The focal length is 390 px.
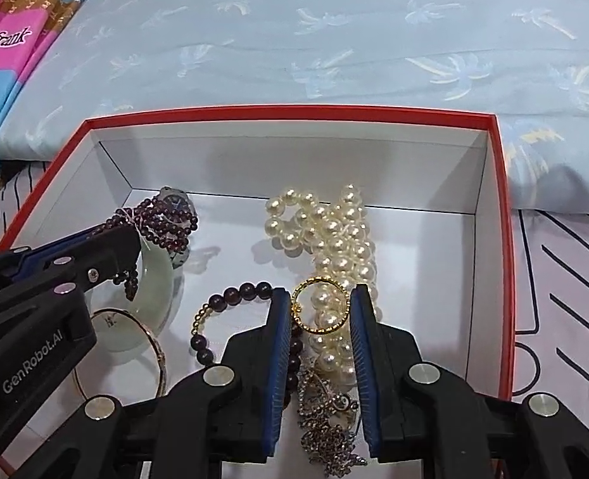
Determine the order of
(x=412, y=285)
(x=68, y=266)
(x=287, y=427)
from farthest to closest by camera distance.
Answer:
(x=412, y=285), (x=287, y=427), (x=68, y=266)

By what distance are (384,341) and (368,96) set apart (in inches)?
5.99

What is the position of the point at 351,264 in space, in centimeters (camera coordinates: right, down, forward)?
(2.3, 1.0, 16.0)

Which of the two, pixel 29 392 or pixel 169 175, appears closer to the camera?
pixel 29 392

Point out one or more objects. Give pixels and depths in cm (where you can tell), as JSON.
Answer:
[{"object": "pearl strand", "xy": [332, 235]}, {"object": "gold charm", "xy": [224, 311], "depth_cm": 18.9}, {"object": "small gold ring", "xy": [315, 308]}]

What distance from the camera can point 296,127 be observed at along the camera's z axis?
0.566 feet

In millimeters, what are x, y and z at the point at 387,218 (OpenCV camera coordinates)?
(48, -10, 197)

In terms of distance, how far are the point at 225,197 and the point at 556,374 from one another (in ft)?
0.65

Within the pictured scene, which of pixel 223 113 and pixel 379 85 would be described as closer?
pixel 223 113

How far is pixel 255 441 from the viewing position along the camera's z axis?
0.226 ft

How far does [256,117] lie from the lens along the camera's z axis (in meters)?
0.17

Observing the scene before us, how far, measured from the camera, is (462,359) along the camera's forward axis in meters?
0.15

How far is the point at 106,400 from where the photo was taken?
73 millimetres

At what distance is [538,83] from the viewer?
178mm

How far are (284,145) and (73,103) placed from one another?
0.22m

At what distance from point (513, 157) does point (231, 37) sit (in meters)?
0.23

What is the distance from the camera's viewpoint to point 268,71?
9.41 inches

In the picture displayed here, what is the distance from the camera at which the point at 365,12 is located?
10.20 inches
